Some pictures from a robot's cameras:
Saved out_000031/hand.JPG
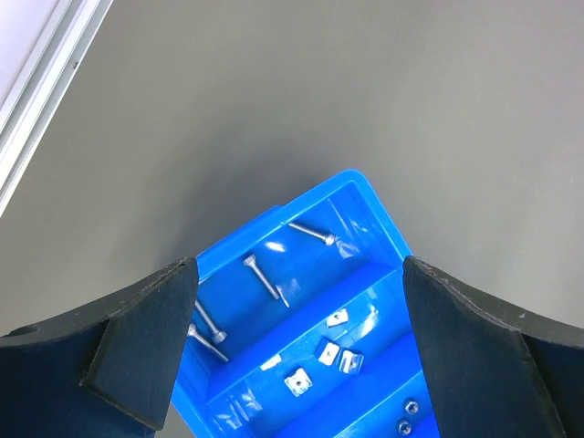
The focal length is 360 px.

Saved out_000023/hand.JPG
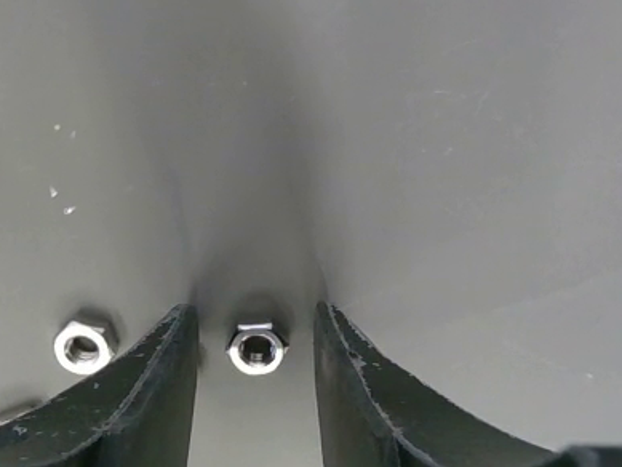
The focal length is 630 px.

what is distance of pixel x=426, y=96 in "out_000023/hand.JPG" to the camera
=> 13.3 centimeters
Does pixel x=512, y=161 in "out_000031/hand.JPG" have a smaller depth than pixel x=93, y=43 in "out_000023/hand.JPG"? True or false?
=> false
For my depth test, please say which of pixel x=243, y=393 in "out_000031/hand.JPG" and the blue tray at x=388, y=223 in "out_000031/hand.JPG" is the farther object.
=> pixel x=243, y=393 in "out_000031/hand.JPG"
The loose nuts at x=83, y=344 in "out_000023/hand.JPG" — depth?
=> 15.1 centimeters
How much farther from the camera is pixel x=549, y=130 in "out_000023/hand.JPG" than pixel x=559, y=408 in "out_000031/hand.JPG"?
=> 7.6 centimeters
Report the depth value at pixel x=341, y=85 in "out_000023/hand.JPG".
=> 13.2 centimeters
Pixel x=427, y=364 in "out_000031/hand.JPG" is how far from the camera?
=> 12.0 centimeters
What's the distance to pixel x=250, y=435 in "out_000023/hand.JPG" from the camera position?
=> 16.3 centimeters
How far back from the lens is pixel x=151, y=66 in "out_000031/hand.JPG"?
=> 31.9 centimeters
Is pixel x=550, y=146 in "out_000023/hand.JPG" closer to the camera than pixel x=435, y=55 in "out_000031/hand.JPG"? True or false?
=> true
